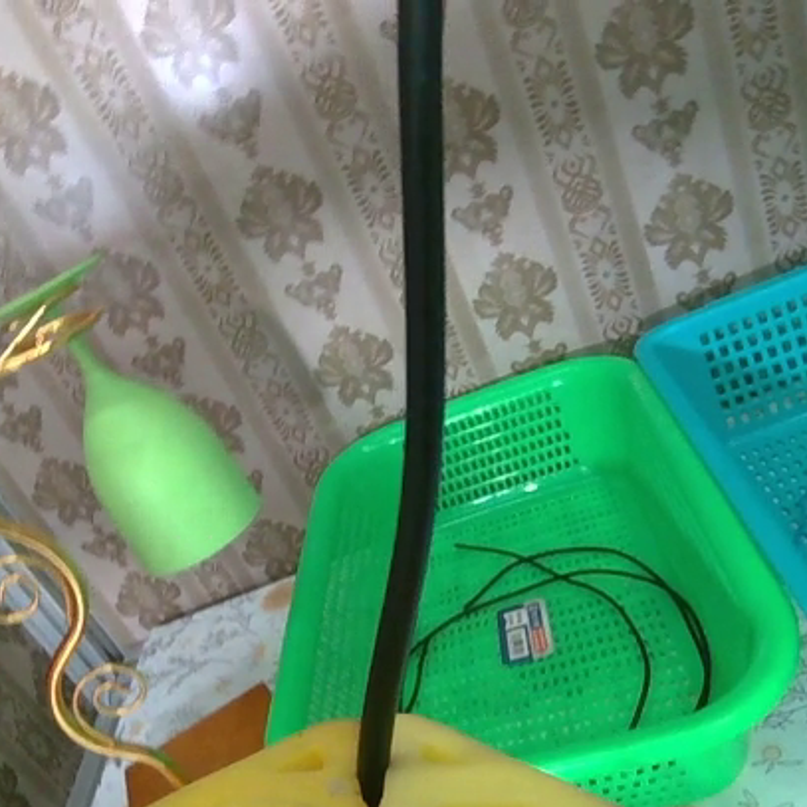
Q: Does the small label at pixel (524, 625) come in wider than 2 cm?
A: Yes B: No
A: A
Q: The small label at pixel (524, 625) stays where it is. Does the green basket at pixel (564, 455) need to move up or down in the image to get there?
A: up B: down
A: B
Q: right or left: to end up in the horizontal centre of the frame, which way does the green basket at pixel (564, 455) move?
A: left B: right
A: A
